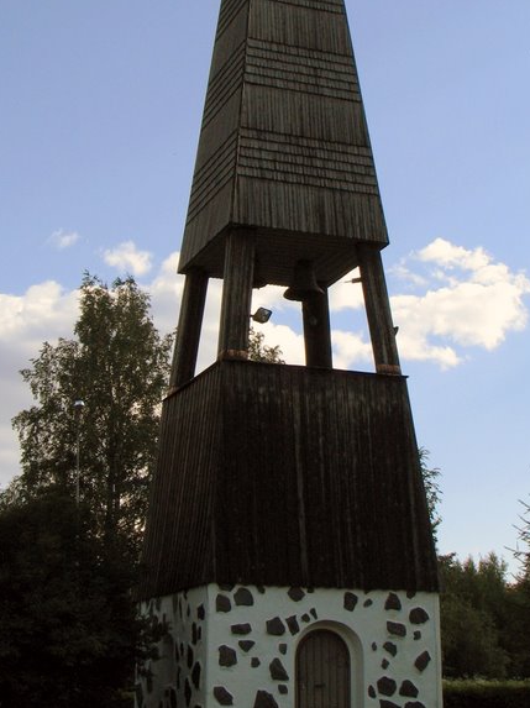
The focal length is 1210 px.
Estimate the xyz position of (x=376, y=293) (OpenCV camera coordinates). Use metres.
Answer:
(2.20, -1.20, 23.89)

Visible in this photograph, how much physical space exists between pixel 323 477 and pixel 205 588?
3.03 m

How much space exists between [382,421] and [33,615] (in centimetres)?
729

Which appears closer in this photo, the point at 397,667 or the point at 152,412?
the point at 397,667

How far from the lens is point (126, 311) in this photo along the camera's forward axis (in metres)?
39.2

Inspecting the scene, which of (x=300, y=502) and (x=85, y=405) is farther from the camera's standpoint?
(x=85, y=405)

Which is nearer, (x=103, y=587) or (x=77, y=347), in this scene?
(x=103, y=587)

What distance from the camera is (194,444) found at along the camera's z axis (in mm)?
23384

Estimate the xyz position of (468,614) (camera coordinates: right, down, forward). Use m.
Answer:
(7.86, 9.99, 47.63)

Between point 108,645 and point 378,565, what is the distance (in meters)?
5.04

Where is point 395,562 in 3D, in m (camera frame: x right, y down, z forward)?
(2.39, 3.79, 22.50)

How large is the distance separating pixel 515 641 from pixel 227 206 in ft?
43.0

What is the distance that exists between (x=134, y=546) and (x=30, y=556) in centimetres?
689

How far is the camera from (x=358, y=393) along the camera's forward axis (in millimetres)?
23522

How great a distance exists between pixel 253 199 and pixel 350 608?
7.76 meters

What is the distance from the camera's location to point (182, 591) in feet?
74.2

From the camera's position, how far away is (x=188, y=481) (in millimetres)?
23275

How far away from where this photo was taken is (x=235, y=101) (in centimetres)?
2417

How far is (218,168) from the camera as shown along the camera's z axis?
24673mm

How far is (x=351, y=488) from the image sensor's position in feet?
74.7

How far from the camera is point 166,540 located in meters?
24.2
